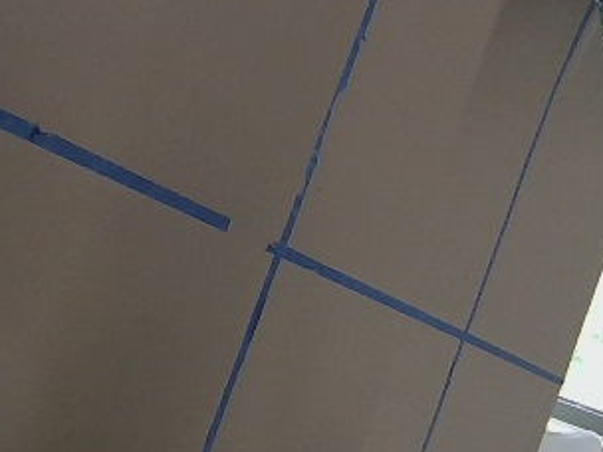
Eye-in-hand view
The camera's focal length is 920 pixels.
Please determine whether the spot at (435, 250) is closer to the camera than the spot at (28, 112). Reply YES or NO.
NO

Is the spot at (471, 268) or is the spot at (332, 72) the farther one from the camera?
spot at (471, 268)

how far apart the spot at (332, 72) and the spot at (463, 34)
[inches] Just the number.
8.2

